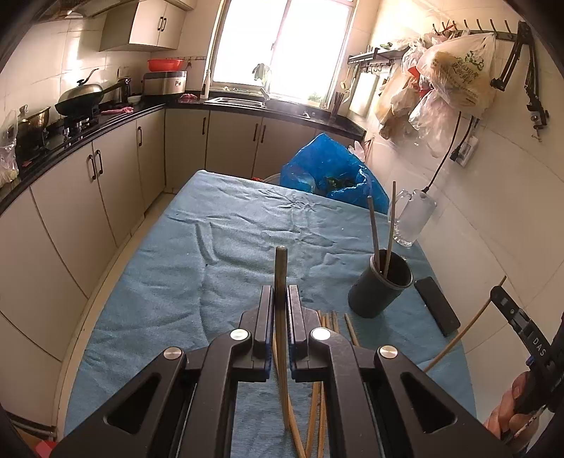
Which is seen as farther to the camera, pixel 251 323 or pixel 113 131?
pixel 113 131

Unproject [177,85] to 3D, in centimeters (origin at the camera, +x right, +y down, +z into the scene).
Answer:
(-71.3, -104.4, 110.9)

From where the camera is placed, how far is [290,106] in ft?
4.49

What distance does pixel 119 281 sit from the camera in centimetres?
27.3

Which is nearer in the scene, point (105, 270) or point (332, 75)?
point (105, 270)

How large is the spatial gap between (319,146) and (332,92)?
1269 millimetres

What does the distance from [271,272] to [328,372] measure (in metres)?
0.32

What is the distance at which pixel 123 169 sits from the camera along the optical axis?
0.95 meters

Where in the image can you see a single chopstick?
(281,268)

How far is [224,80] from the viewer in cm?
159.9

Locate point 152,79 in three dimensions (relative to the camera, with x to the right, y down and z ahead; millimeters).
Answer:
(-877, -1074, 1003)

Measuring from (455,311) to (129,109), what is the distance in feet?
5.86

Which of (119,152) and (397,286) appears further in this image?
(119,152)

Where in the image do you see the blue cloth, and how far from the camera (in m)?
[212,247], 0.388 m

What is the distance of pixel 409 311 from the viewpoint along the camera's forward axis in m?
0.37

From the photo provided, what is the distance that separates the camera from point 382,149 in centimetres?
106.2

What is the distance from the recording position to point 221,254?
38.0cm

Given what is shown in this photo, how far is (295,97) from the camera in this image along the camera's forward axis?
67.04 inches

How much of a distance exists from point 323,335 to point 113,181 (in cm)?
126.5
